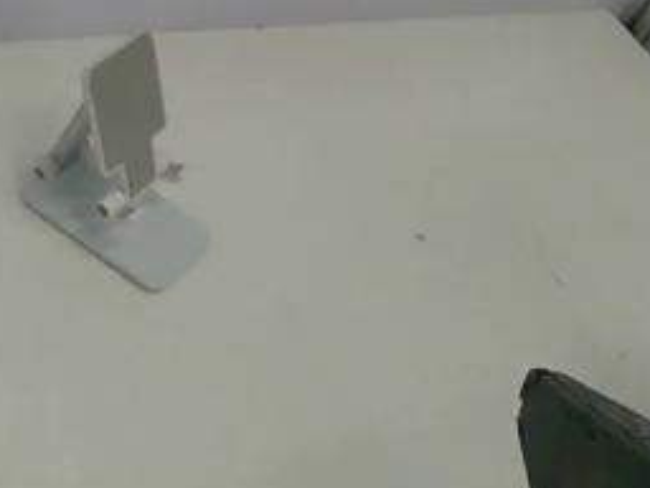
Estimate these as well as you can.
What distance is point (491, 138) from the camera at?
Options: 80.8 centimetres | 170.3 centimetres
=> 80.8 centimetres
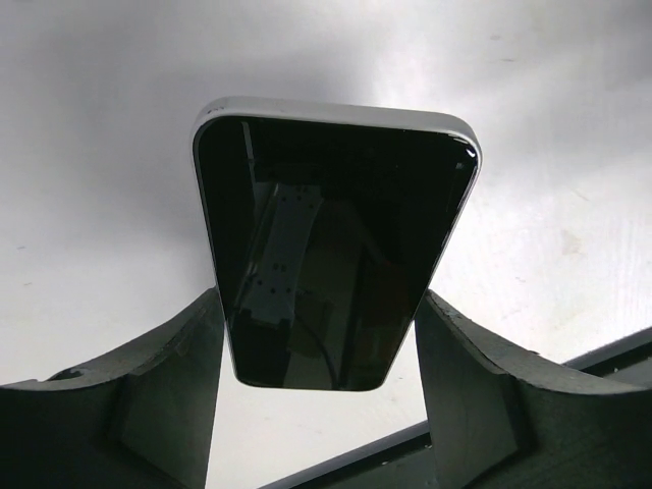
What distance is point (281, 402) from the camera at?
Options: 45.7 centimetres | 84.0 centimetres | 24.8 centimetres | 13.5 centimetres
=> 24.8 centimetres
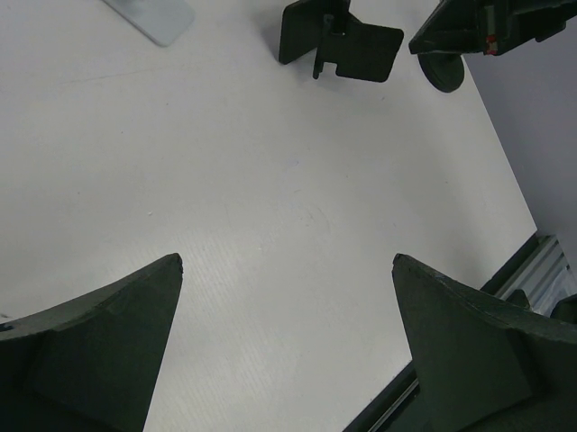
What distance is point (50, 328) from the camera at?
Options: 15.9 centimetres | 3.5 centimetres | 7.4 centimetres
=> 7.4 centimetres
